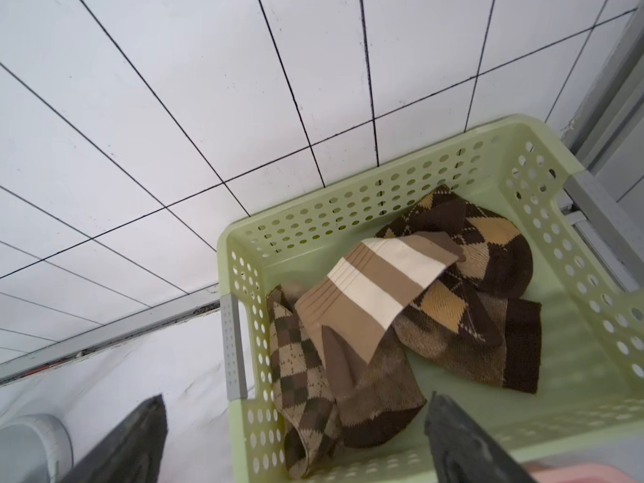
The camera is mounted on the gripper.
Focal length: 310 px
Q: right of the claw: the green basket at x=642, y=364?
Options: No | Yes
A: Yes
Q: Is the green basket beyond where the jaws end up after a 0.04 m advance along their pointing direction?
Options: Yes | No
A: Yes
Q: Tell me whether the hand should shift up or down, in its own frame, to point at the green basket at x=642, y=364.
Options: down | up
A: down
